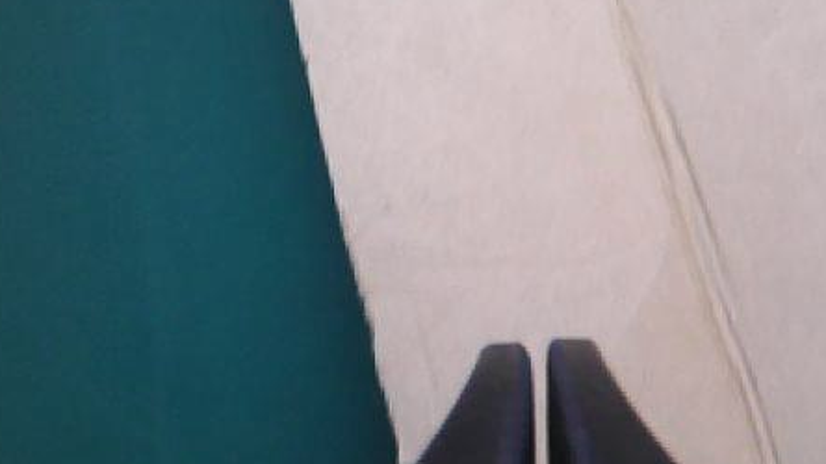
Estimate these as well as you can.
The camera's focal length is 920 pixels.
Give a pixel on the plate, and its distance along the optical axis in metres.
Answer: This photo doesn't show any plate.
